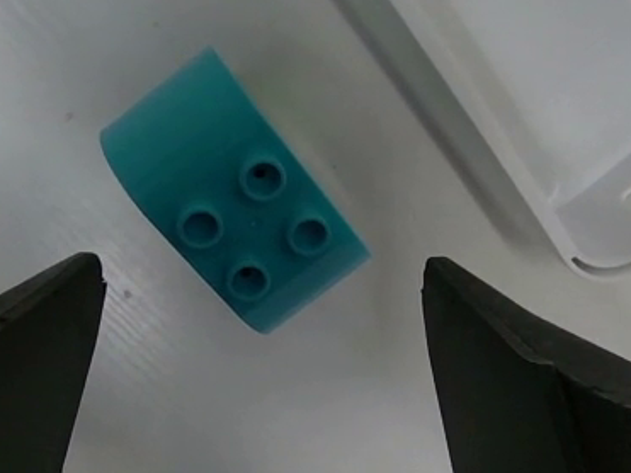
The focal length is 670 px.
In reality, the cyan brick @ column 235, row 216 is 0.031 m wide.
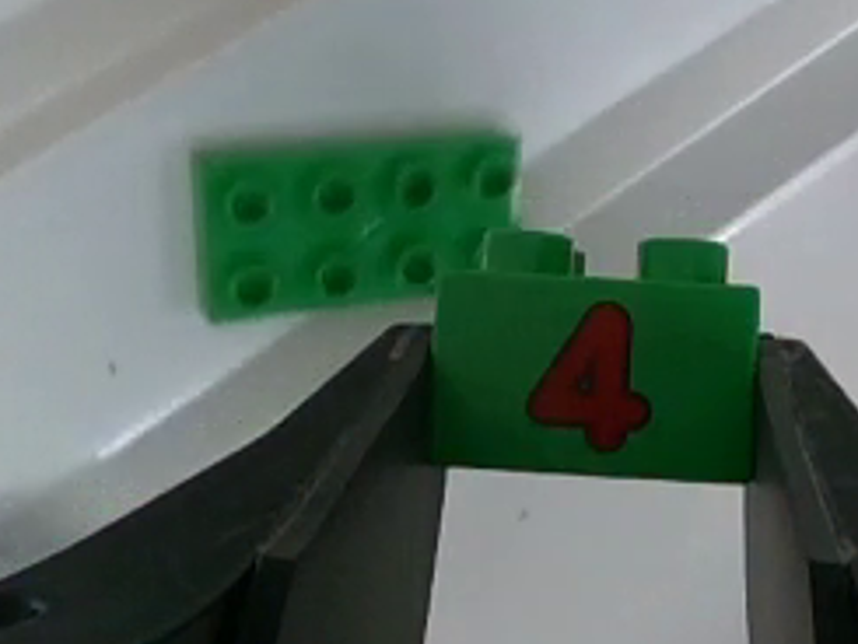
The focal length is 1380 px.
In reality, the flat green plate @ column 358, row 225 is 0.034 m wide.
